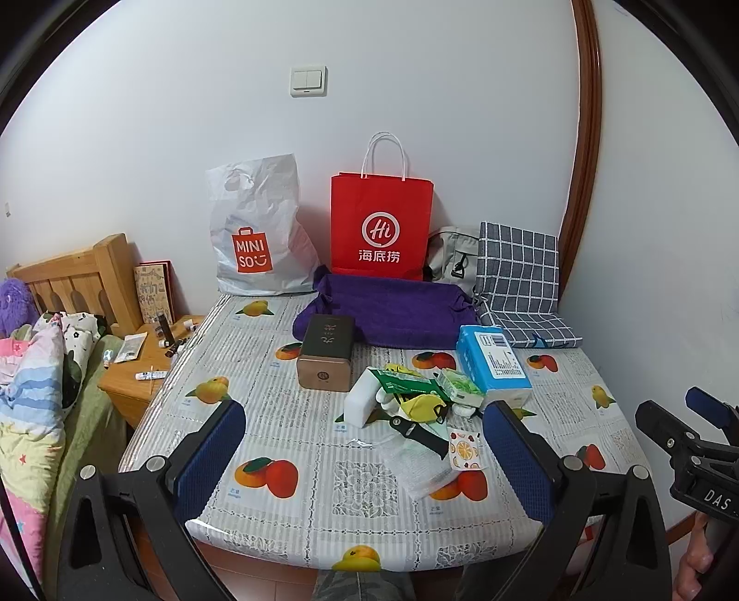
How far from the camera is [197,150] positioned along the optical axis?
0.579 m

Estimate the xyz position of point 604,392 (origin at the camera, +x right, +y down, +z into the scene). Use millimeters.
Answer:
(510, 151, 431)

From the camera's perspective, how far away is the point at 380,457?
0.345 meters

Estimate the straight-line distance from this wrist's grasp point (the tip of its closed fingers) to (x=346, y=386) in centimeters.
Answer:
30.7

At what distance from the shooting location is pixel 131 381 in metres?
0.584

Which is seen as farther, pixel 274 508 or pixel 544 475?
pixel 274 508

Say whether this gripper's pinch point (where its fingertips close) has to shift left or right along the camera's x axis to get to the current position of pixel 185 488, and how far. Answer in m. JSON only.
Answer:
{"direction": "left", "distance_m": 0.051}

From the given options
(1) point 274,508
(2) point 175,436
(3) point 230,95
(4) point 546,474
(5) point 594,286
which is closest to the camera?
(4) point 546,474

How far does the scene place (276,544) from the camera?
233 mm

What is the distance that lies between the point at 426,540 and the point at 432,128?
814mm

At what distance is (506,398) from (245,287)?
58.8 centimetres

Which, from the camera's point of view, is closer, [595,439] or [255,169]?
[595,439]

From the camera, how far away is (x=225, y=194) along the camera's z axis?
48.8cm

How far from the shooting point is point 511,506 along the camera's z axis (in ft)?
0.901

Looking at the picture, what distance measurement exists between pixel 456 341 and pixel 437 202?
397mm

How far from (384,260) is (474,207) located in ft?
1.023

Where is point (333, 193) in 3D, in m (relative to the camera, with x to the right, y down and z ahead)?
(-0.069, -0.281, 0.577)

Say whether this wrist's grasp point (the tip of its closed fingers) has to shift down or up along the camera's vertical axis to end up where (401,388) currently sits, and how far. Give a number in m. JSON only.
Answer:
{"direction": "down", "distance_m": 0.056}

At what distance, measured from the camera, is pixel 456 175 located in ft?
2.143

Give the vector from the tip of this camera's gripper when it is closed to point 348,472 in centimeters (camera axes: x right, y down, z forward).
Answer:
(-2.1, 15.6, 19.3)

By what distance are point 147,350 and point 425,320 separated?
817 mm

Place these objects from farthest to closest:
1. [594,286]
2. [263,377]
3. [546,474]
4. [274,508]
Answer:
[594,286]
[263,377]
[274,508]
[546,474]

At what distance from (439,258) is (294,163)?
1.352 ft

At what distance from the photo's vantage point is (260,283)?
2.014ft

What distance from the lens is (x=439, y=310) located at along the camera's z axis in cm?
63.5

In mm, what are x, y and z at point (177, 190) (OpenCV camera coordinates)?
(-551, -385, 634)
